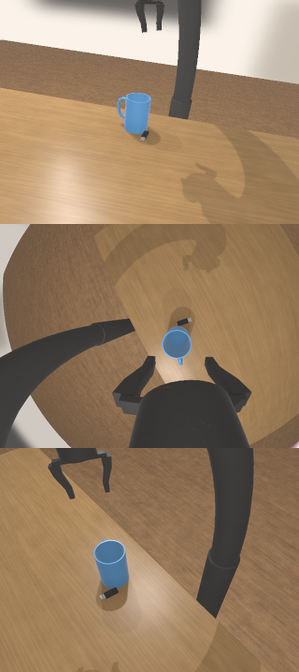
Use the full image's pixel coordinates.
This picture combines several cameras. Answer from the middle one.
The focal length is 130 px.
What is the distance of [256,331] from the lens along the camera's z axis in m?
0.358

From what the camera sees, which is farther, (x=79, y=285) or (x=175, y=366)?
(x=79, y=285)

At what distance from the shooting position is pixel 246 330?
0.368m

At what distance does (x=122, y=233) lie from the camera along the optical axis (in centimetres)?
41.2

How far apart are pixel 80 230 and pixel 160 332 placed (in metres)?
2.060

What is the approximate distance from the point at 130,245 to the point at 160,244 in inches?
4.52

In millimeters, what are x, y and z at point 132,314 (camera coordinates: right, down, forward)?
(-59, -75, 454)

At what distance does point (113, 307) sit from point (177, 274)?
41.68 inches

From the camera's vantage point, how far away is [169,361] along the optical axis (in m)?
0.452

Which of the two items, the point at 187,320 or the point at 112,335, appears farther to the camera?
the point at 112,335

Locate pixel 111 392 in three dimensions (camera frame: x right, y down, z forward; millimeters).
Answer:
(-514, 720, 1549)

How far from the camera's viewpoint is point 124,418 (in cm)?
159.7

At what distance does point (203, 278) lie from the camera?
37.7cm

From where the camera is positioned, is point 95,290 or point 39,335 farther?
point 39,335

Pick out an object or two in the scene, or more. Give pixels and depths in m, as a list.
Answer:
- mug (177, 343): 0.431 m
- plug (183, 321): 0.409 m

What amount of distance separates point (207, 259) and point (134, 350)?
113.9 centimetres

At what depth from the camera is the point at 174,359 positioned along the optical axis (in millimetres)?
447

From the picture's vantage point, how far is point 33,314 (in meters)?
1.763
